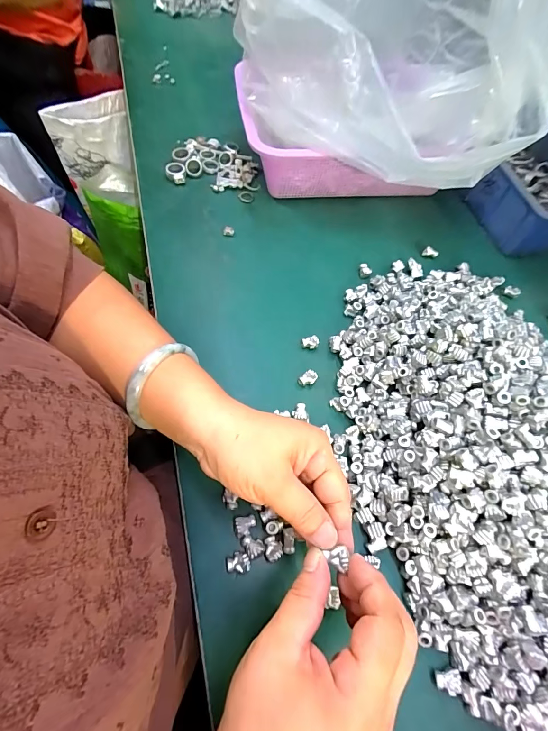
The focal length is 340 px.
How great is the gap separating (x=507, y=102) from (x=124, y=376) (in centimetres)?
43.8

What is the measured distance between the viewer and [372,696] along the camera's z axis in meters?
0.148

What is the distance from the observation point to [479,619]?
9.22 inches

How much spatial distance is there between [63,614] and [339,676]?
126 millimetres

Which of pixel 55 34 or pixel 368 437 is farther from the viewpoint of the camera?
pixel 55 34

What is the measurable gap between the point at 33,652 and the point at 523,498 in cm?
29.3

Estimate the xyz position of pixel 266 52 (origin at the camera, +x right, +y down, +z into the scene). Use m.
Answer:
(-0.008, -0.336, 0.369)

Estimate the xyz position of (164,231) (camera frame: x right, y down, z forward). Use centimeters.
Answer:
(-13.5, -16.5, 42.5)

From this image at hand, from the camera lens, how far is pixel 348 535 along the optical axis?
0.693ft

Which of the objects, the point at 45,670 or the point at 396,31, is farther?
the point at 396,31

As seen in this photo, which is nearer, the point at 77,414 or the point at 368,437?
the point at 77,414

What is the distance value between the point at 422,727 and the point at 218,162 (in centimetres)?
61.1

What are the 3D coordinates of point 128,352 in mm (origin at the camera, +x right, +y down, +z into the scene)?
(-104, -9, 246)

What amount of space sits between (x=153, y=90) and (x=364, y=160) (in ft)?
1.359

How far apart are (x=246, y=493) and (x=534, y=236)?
0.467m

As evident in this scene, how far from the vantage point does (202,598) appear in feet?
0.829

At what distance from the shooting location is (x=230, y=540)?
10.67 inches

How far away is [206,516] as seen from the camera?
10.98 inches

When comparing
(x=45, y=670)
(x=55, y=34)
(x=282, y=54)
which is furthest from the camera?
(x=55, y=34)

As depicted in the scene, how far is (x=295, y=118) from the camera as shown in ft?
1.262

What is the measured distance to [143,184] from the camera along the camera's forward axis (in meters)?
0.456

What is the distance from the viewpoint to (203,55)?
0.638m

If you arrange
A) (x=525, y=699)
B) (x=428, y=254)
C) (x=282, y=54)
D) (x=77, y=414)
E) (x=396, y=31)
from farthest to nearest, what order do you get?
(x=396, y=31), (x=428, y=254), (x=282, y=54), (x=525, y=699), (x=77, y=414)
